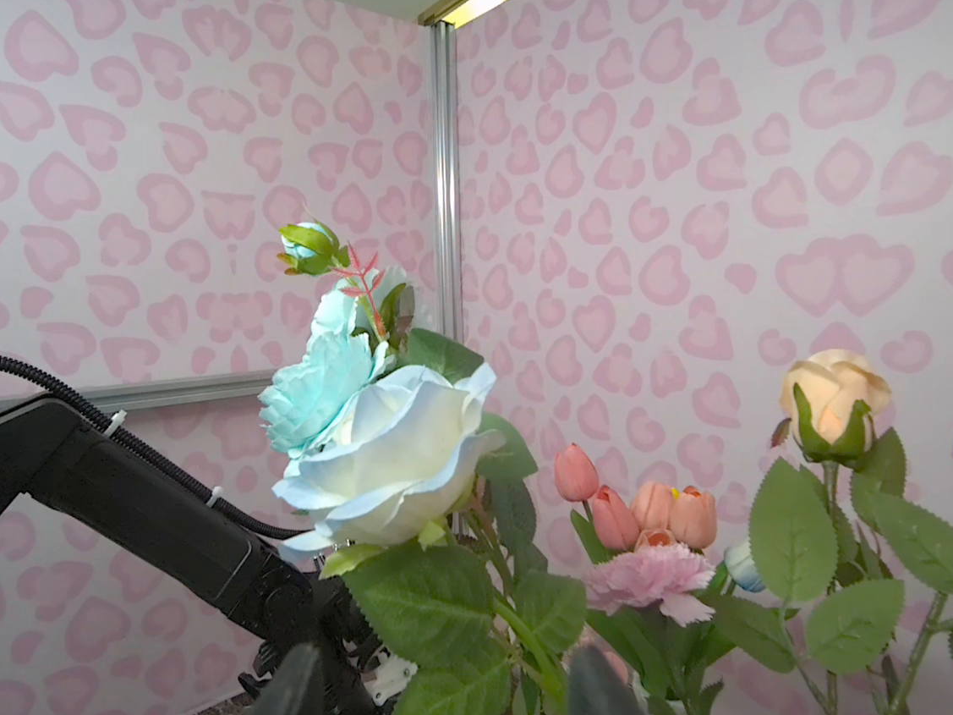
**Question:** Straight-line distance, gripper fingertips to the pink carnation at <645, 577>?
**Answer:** roughly 235 mm

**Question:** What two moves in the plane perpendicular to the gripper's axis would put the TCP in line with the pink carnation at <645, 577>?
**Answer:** 106 mm right; 142 mm down

